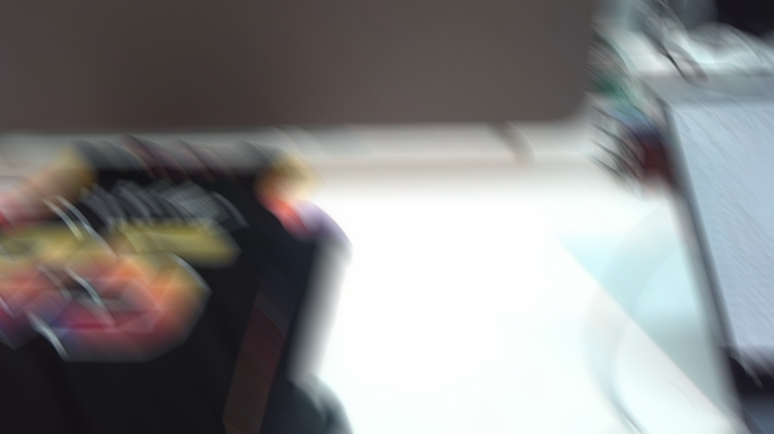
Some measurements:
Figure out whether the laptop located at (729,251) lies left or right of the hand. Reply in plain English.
Pretty sure it's right.
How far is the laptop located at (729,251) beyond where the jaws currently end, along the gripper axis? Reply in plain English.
That'd be 8.6 inches.
